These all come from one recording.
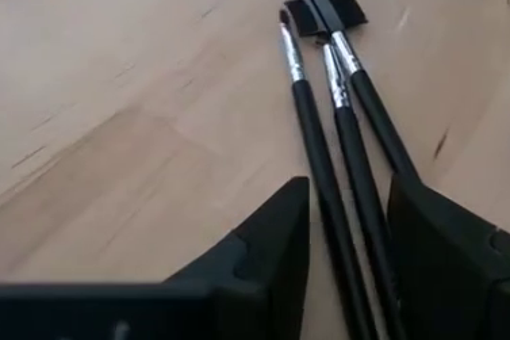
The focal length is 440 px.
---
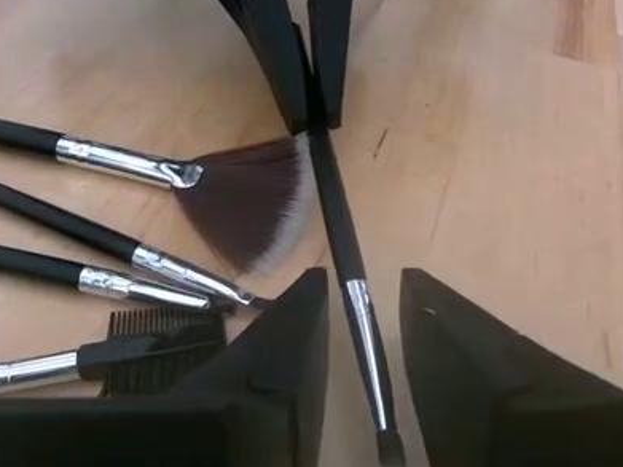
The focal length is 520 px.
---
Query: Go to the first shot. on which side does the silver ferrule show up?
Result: right
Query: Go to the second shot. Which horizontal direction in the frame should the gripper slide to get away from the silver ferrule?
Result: right
